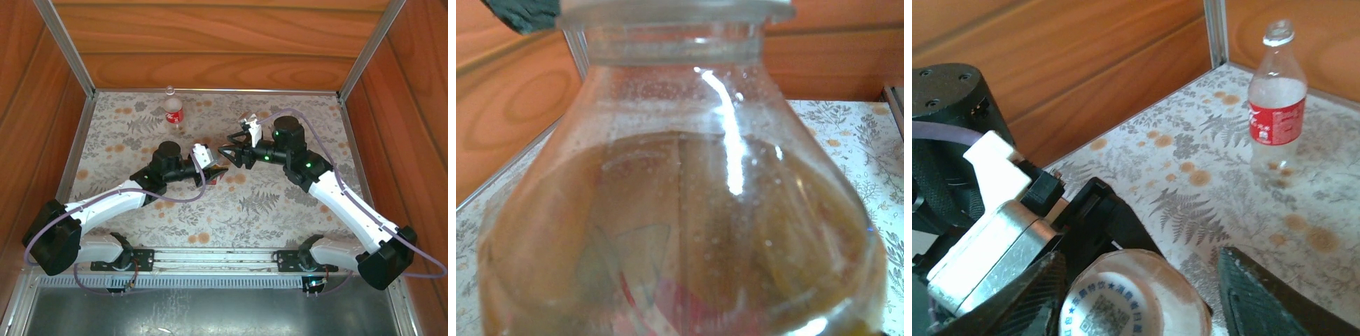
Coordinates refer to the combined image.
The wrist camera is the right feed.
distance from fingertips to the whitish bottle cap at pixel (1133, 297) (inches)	0.7
